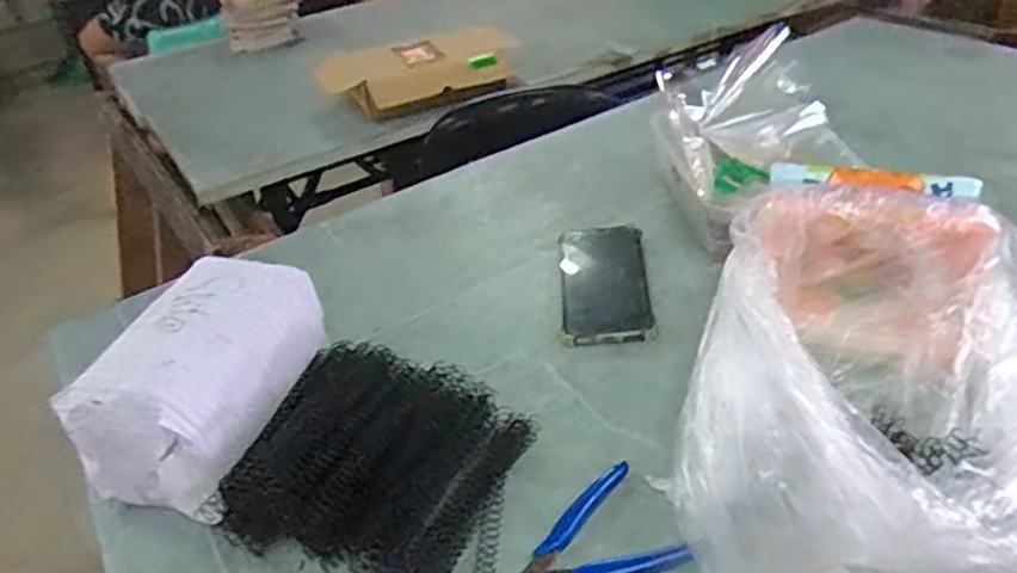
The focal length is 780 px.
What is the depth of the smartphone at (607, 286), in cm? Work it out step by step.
Edge pixels: (606, 226), (606, 344)
Actual size parallel to the image plane: about 10.6 cm
Apparent size = 344 - 226 = 118 px
Depth = focal length * actual size / apparent size = 780 * 10.6 / 118 = 70.1 cm
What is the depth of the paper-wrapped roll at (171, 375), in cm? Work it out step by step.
Edge pixels: (254, 260), (112, 497)
Actual size parallel to the image plane: about 20.5 cm
Apparent size = sqrt((254 - 112)^2 + (497 - 260)^2) = 276 px
Depth = focal length * actual size / apparent size = 780 * 20.5 / 276 = 57.9 cm
